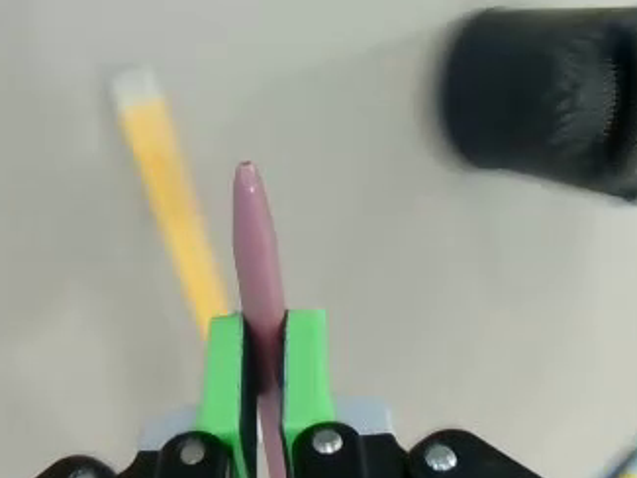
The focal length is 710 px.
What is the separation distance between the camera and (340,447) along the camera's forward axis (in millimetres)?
112

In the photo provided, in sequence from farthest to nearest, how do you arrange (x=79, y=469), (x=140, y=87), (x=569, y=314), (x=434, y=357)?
(x=569, y=314)
(x=434, y=357)
(x=140, y=87)
(x=79, y=469)

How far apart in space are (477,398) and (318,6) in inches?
9.45

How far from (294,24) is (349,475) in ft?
0.738

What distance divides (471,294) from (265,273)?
10.02 inches

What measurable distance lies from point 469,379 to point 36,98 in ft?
0.901

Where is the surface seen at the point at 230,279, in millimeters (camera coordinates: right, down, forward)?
(-38, 18, 306)

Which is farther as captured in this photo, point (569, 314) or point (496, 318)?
point (569, 314)

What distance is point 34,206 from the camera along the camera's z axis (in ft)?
0.847

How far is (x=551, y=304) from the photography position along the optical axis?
414 millimetres

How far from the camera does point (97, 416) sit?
11.50 inches

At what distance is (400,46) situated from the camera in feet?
1.044

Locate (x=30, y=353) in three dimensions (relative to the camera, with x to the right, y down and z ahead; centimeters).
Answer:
(-11.6, 4.9, 27.1)

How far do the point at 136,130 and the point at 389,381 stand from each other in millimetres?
186

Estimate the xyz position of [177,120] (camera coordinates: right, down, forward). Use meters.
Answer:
(-0.056, -0.047, 0.277)

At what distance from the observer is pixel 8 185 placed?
251 mm

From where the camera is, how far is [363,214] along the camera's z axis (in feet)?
1.089

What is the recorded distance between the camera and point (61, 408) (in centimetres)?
28.3

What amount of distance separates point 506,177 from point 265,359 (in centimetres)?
25.6

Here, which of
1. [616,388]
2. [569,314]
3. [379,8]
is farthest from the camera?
[616,388]

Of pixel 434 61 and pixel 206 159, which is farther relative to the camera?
pixel 434 61

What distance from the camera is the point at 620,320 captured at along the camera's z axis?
1.501 ft

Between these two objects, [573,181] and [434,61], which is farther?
[434,61]
